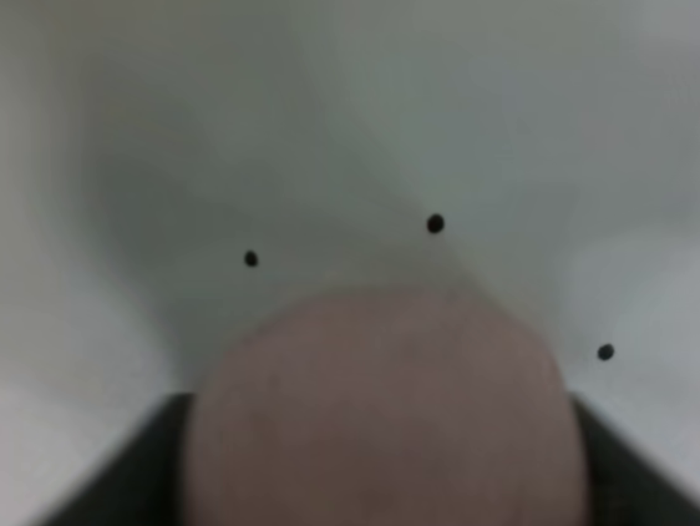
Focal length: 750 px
Query: In three-dimensional space, how far apart are the spot at pixel x=293, y=197 and the spot at pixel x=257, y=186? Report lengths in millimetres.
Result: 6
Query: What's the camera-distance offset of the spot at pixel x=52, y=392 beyond the spot at pixel x=698, y=425? Report lengths in millimetres.
Result: 21
Query: How far away from the viewer does the spot at pixel x=293, y=197 sit? Report lengths in millimetres.
Result: 115
